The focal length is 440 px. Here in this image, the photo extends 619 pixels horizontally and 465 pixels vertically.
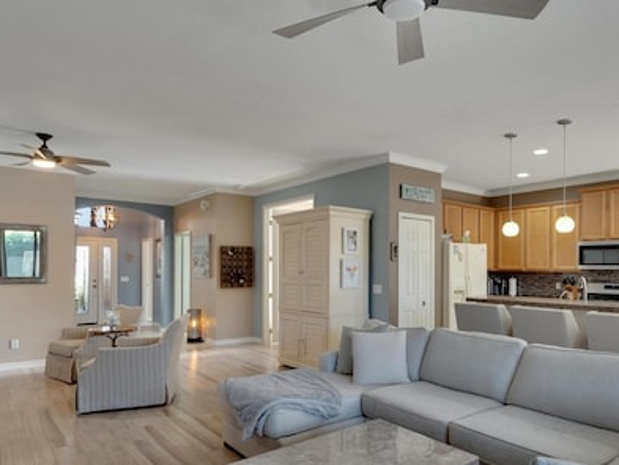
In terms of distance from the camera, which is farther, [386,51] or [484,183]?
[484,183]

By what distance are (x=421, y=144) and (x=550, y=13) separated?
2.63 meters

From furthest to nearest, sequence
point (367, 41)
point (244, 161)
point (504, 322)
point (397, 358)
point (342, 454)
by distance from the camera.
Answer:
1. point (244, 161)
2. point (504, 322)
3. point (397, 358)
4. point (367, 41)
5. point (342, 454)

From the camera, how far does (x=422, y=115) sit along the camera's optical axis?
4.01 m

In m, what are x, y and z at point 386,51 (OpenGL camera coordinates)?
(0.51, 1.15, -2.87)

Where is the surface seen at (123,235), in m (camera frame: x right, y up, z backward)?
(-4.37, -0.14, -11.65)

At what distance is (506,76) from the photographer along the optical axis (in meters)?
3.09

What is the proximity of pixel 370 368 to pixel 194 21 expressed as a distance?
8.29 feet

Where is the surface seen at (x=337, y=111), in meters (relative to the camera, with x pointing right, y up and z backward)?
(0.28, 1.06, -4.01)

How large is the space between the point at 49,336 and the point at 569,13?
7.06 meters

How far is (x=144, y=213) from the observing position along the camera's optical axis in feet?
33.4

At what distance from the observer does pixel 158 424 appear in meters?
3.94

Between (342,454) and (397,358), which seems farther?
(397,358)

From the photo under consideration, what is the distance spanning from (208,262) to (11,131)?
3.66 meters

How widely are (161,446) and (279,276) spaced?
3258 millimetres

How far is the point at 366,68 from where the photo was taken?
10.3 feet

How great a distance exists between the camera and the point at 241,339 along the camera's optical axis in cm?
814

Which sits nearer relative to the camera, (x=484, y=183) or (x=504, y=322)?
(x=504, y=322)

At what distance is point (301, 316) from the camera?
585 centimetres

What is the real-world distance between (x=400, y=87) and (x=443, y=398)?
2329mm

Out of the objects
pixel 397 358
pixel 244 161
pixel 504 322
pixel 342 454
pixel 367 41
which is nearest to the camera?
pixel 342 454

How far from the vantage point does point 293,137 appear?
4.91m

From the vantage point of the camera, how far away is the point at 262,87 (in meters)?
3.61
